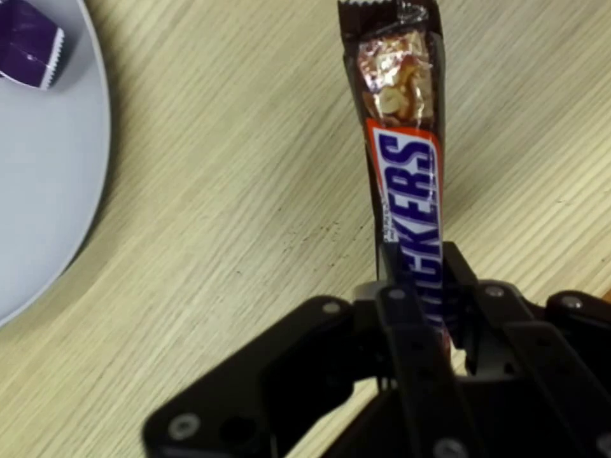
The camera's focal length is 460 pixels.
Operator: Tell me which of the surface at (268, 134) and the surface at (420, 282) sits nearer to the lens.
Robot: surface at (420, 282)
Operator: How far does the camera sit from the surface at (88, 402)? In cm, please. Just the number.
Robot: 28.2
Operator: Depth reading at the surface at (66, 322)? In cm, please. Just the number.
Robot: 27.2
Operator: What is the distance between the camera and the surface at (97, 101)? In cm, please. Just the number.
Robot: 23.8
